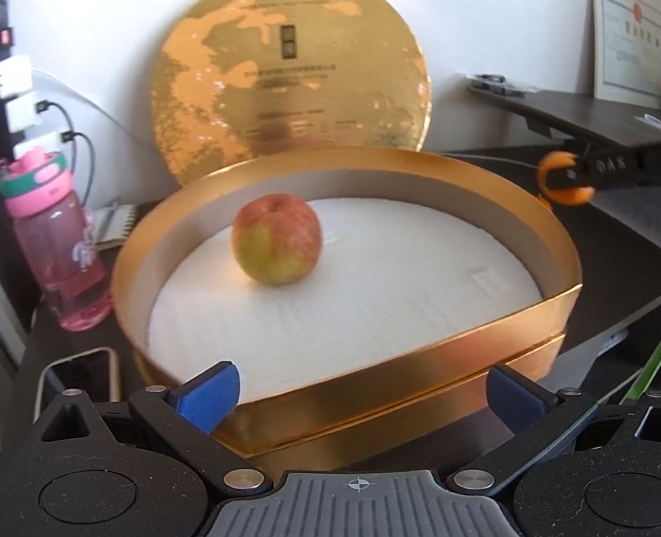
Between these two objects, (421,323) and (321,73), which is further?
(321,73)

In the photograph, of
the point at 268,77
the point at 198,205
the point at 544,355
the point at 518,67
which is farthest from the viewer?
the point at 518,67

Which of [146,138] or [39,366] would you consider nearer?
[39,366]

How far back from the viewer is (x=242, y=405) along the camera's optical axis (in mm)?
160

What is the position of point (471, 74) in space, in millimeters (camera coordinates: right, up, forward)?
(247, 354, 611)

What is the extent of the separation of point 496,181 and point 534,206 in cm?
6.0

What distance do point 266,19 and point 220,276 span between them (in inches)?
12.91

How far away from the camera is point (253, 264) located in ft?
1.04

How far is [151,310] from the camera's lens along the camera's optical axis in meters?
0.32

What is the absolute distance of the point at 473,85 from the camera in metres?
0.60

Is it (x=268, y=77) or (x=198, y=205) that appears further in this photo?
(x=268, y=77)

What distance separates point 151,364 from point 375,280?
0.21 m

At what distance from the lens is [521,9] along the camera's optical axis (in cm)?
55.8

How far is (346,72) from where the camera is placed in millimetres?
450

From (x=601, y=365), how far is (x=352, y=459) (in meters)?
0.59

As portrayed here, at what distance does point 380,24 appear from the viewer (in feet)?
1.44

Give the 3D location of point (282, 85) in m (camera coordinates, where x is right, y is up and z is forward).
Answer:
(-0.062, 0.225, 0.443)

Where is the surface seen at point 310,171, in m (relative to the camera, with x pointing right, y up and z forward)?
(-0.025, 0.115, 0.453)

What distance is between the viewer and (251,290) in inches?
13.35

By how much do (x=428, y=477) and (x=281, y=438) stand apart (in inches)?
5.53

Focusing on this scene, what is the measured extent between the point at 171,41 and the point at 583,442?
54.0cm

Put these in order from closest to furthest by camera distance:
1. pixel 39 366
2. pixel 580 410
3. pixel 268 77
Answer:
1. pixel 580 410
2. pixel 39 366
3. pixel 268 77

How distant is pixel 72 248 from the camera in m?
0.29
